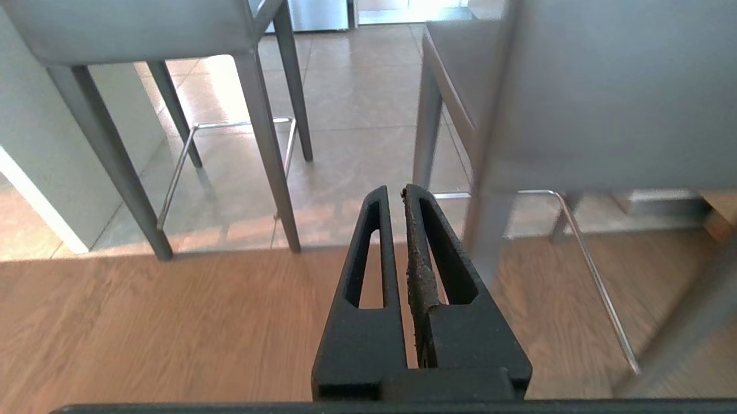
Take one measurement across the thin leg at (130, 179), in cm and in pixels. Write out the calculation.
True size ≈ 48.0 cm
Opposite edges: (65, 66), (172, 252)
Apparent size = sqrt((172 - 65)^2 + (252 - 66)^2) = 215 px
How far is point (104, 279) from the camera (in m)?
0.92
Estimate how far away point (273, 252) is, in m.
0.98
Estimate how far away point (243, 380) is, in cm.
74.1
